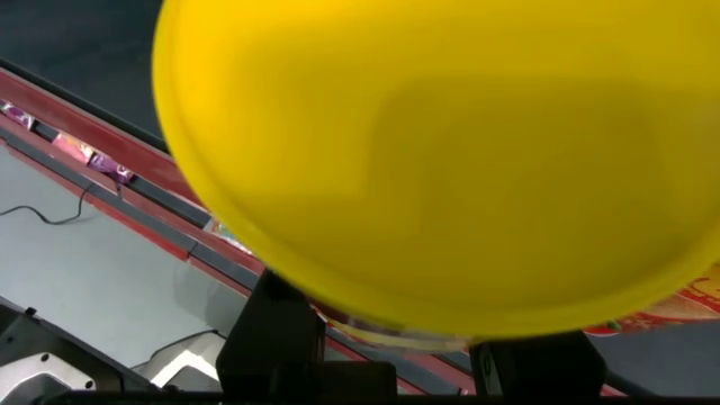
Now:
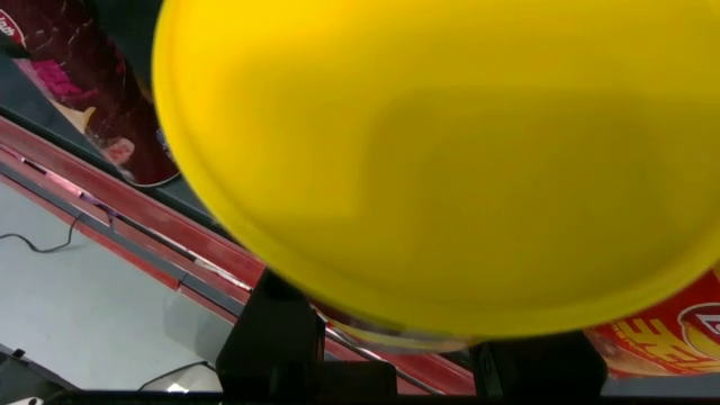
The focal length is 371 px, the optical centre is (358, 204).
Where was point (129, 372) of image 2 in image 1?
[142, 339]
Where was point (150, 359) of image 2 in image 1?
[161, 327]
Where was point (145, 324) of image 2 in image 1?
[156, 294]
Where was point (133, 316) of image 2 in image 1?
[144, 286]
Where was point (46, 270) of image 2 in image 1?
[58, 241]
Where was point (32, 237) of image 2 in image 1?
[43, 209]
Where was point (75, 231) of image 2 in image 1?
[85, 203]
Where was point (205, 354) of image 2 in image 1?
[215, 324]
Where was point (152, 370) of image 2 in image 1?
[164, 338]
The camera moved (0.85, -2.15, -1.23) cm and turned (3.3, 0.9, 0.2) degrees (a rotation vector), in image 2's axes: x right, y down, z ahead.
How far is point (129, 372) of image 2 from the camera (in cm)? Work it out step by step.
Same point in image 1: (142, 339)
Lens distortion: small
Corrected for the turn = (142, 339) rotated by (-3.3, -0.9, -0.2) degrees = (129, 366)
Parallax in y = 366 - 372 = -6 px, too small to triangulate
Estimated depth ≈ 113.7 cm
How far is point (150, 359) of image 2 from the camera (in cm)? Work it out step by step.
Same point in image 1: (161, 327)
Lens distortion: small
Corrected for the turn = (161, 327) rotated by (-3.3, -0.9, -0.2) degrees = (150, 353)
Parallax in y = 353 - 359 = -6 px, too small to triangulate
Estimated depth ≈ 114.8 cm
